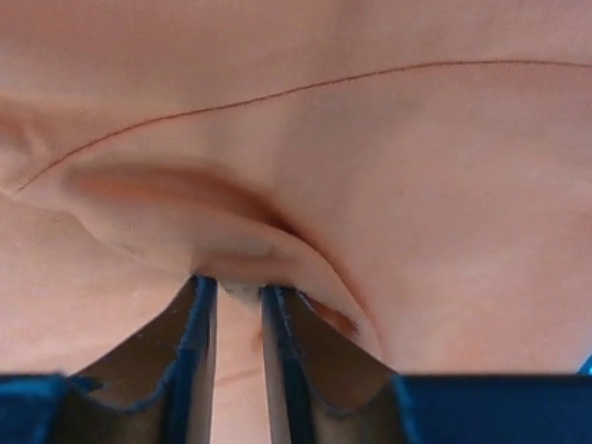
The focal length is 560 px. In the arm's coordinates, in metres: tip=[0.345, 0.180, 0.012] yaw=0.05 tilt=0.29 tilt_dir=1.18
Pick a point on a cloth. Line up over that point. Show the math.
Cloth: at (387, 86)
Going straight down, the gripper lands at: (237, 280)
Gap right in the image ≈ 0.032 m
Gap up in the image ≈ 0.054 m
Image right, in the arm's axes = (cos(yaw), sin(yaw)) = (cos(0.05), sin(0.05)) = (0.999, 0.050)
Image up, in the arm's axes = (-sin(yaw), cos(yaw)) = (-0.050, 0.999)
Move = gap right × image right + gap up × image up = 0.032 × (0.999, 0.050) + 0.054 × (-0.050, 0.999) = (0.029, 0.056) m
New position = tip + move = (0.345, 0.180) + (0.029, 0.056) = (0.374, 0.236) m
Distance to move = √(0.029² + 0.056²) = 0.063 m
Lined up already (within 0.02 m)? 0.063 ≥ 0.02, so no
